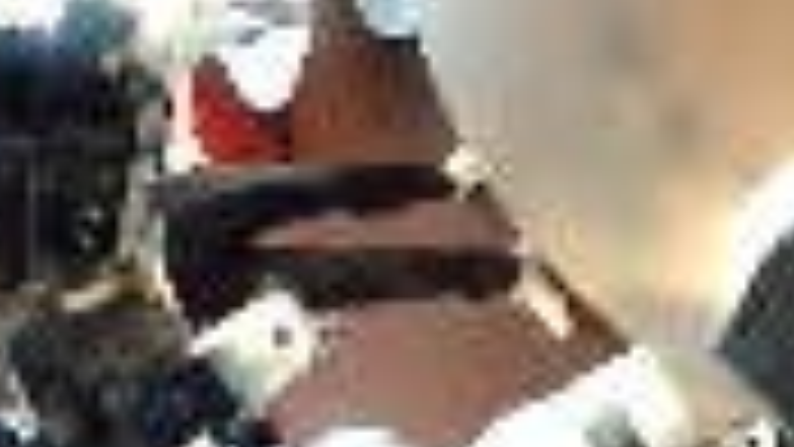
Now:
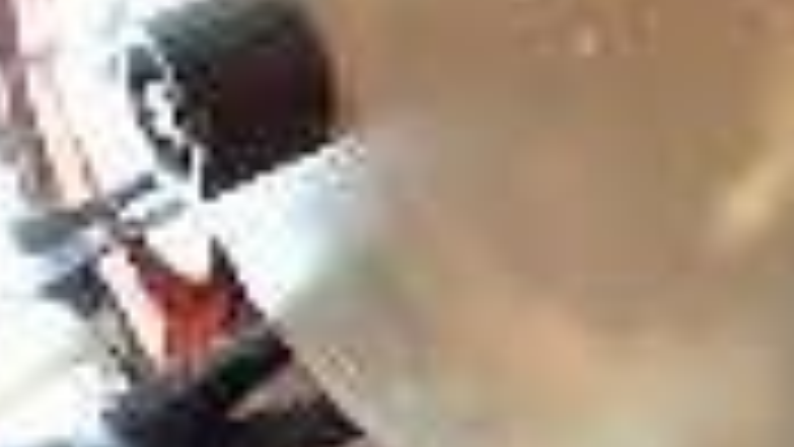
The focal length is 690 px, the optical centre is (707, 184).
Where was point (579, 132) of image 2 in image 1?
out of view
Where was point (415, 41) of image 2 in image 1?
out of view
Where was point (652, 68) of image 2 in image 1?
out of view
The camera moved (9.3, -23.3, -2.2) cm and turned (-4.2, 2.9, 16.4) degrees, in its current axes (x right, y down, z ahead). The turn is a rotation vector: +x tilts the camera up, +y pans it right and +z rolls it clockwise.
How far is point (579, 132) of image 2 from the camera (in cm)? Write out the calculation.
In image 1: out of view, so can't triangulate
Depth by eye ≈ 29.8 cm
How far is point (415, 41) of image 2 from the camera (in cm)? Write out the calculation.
In image 1: out of view, so can't triangulate
Depth by eye ≈ 32.7 cm
